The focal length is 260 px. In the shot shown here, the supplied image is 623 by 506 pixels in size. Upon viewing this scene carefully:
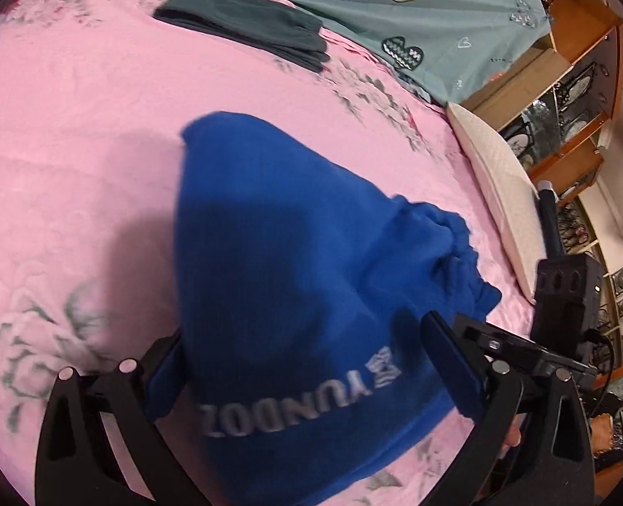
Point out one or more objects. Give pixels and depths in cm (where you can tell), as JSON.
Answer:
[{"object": "pink bedsheet", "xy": [63, 120]}, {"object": "white cushion", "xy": [504, 200], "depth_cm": 53.7}, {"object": "teal patterned blanket", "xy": [420, 19]}, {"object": "blue pants", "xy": [290, 275]}]

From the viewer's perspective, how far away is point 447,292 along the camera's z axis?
0.484 feet

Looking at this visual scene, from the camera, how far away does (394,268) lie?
0.136m

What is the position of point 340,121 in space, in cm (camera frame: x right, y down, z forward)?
(3.7, -16.4, 29.2)

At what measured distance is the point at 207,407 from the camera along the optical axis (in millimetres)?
81

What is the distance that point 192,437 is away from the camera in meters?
0.089

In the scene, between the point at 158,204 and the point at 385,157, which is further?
the point at 385,157

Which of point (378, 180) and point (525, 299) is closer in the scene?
point (378, 180)

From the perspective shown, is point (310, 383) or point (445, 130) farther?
point (445, 130)

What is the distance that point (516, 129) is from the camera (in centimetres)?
98.8

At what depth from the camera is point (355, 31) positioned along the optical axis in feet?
1.465

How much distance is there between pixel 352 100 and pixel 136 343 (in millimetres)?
396

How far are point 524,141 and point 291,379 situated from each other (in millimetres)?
1812

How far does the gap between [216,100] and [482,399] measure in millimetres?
265

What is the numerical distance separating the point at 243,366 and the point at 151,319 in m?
0.057

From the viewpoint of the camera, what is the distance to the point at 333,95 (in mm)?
314

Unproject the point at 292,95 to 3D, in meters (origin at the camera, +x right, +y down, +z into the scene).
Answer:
(-0.023, -0.183, 0.259)

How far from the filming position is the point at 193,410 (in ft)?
0.313
